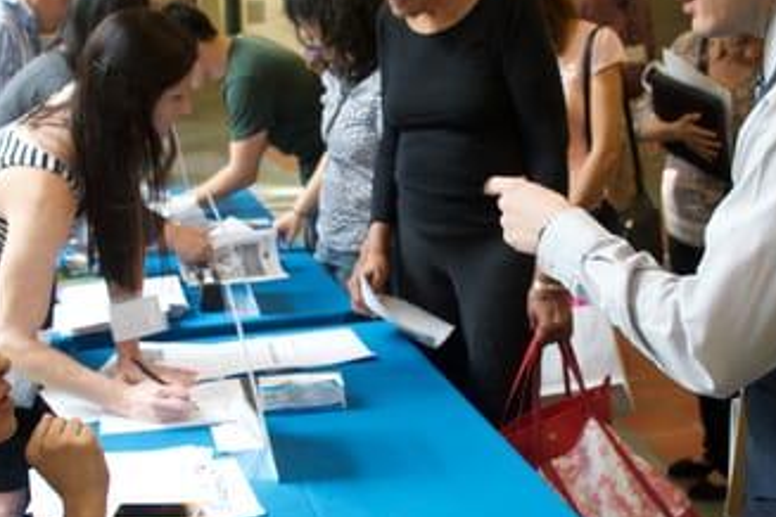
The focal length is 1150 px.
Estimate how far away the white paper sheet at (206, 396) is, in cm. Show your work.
Edges: (55, 413), (247, 401)
Real span ≈ 31.0 cm
Span in the image = √((247 − 55)² + (413 − 401)²) = 192 px
Depth = focal length × real span / span in the image = 1150 × 31.0 / 192 = 185.7 cm
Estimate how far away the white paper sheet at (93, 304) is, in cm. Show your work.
Edges: (53, 312), (183, 289)
Real span ≈ 29.0 cm
Span in the image = √((183 − 53)² + (312 − 289)²) = 132 px
Depth = focal length × real span / span in the image = 1150 × 29.0 / 132 = 252.7 cm
